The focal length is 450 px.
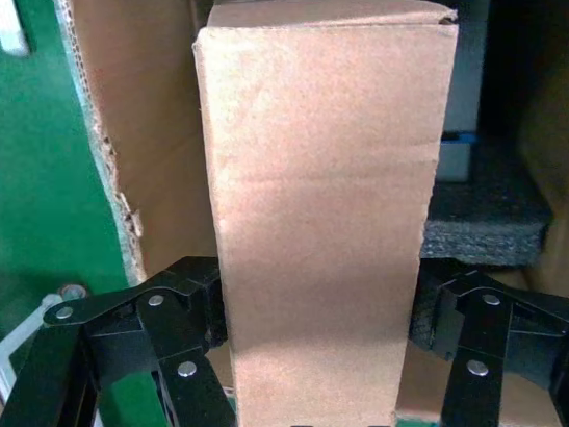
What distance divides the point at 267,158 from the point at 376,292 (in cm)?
5.2

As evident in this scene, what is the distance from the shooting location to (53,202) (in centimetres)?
106.0

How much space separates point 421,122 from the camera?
107 mm

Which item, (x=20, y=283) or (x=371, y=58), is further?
(x=20, y=283)

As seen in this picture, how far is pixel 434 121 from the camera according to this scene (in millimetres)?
107

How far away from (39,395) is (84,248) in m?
1.13

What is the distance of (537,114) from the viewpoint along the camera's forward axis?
0.40 meters

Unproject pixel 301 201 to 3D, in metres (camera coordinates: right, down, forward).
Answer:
(0.004, -0.003, 0.116)

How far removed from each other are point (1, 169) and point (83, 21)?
3.305 ft

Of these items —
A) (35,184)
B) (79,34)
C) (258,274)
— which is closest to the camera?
(258,274)

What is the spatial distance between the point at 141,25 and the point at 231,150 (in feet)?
0.61

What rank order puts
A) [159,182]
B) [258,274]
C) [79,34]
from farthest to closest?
[159,182] > [79,34] > [258,274]

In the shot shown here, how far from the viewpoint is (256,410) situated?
6.02 inches

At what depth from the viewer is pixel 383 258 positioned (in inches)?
4.94

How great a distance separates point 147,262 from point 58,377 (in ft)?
0.57

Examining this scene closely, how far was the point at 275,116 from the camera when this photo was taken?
0.11m

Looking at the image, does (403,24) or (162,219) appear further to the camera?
(162,219)

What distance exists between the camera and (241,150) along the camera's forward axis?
109 mm

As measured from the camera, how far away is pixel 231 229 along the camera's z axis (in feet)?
0.39

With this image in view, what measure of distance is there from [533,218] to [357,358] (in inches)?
11.15

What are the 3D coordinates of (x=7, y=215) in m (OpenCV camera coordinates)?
(-0.688, 0.004, 1.110)

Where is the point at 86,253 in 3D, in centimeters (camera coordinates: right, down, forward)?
(-49.9, 10.1, 113.0)

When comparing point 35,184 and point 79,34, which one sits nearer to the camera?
point 79,34
